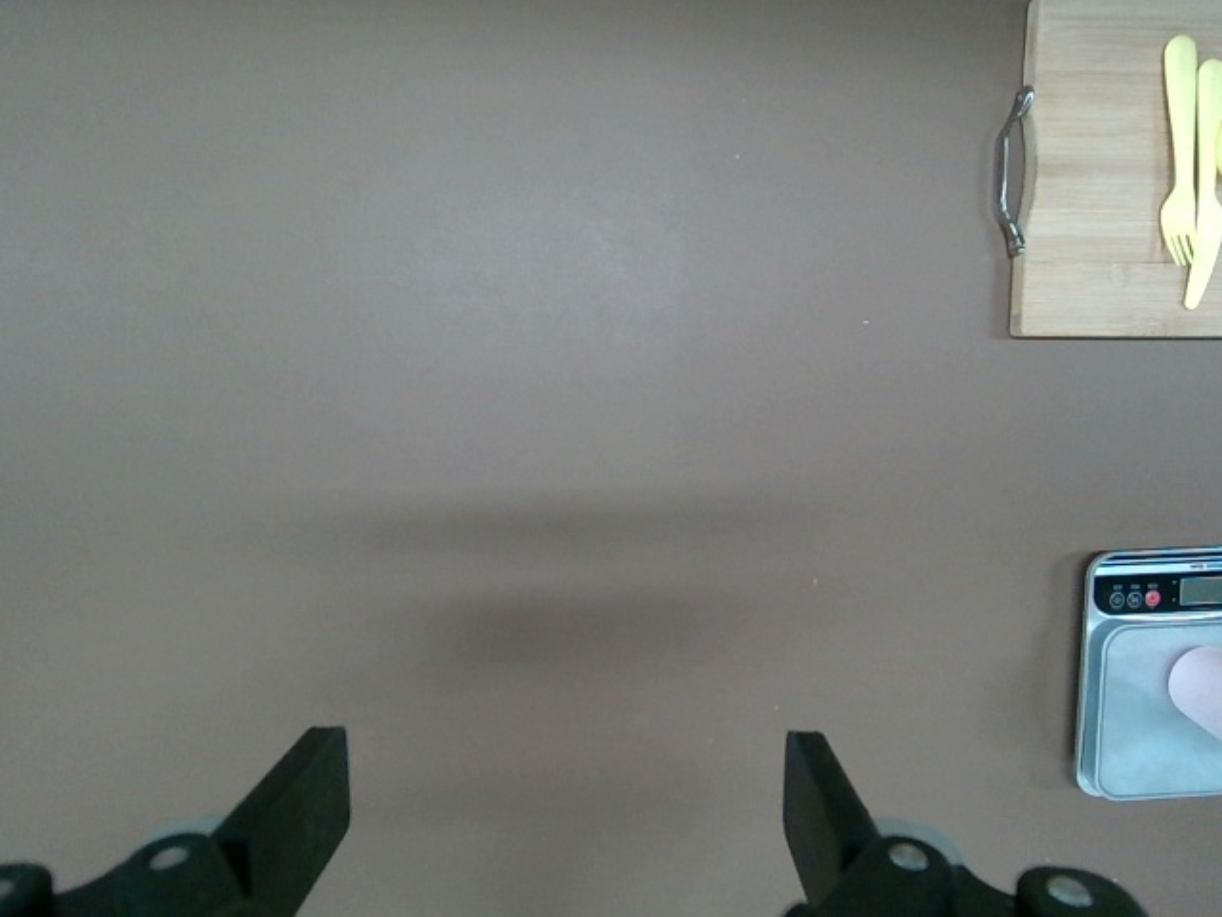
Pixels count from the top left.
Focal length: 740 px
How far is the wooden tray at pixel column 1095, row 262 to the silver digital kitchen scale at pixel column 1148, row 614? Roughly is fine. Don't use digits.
two hundred seventy-six millimetres

